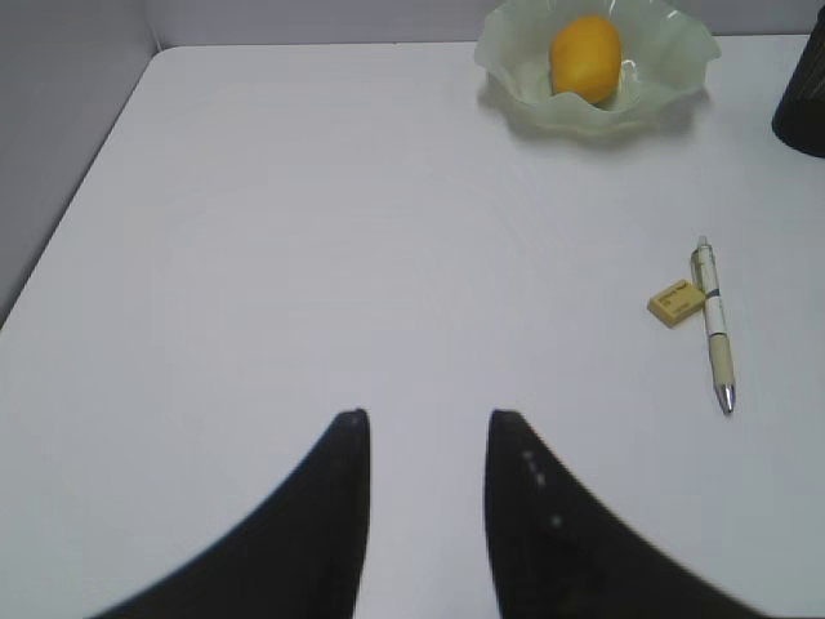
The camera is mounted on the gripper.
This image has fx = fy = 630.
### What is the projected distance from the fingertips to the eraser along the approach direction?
Only counting the approach direction, the eraser is forward of the fingertip plane by 29.4 centimetres.

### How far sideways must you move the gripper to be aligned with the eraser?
The TCP must translate sideways to align with the eraser, by 17.3 centimetres right.

